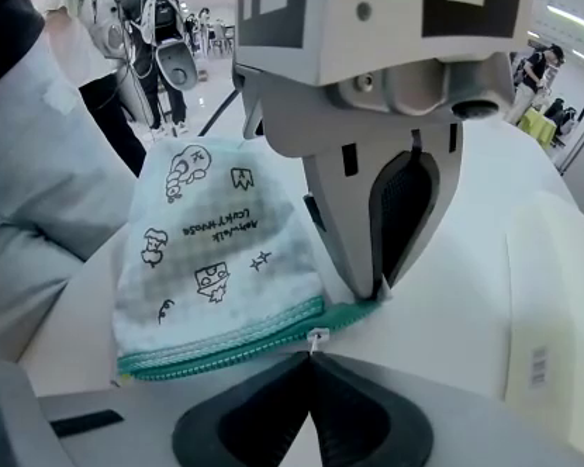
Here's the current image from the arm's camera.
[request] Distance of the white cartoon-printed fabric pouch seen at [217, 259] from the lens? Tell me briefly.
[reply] About 0.141 metres from the camera.
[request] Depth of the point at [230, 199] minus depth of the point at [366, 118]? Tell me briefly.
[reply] Around 0.061 metres deeper.
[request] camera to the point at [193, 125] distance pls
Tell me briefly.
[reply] 1.991 metres, roughly.
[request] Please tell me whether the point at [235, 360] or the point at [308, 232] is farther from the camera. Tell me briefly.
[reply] The more distant is the point at [308, 232].
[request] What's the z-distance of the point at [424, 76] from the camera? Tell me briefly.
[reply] Somewhere near 0.066 metres.
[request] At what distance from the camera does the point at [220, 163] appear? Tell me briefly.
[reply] The point at [220, 163] sits about 0.146 metres away.
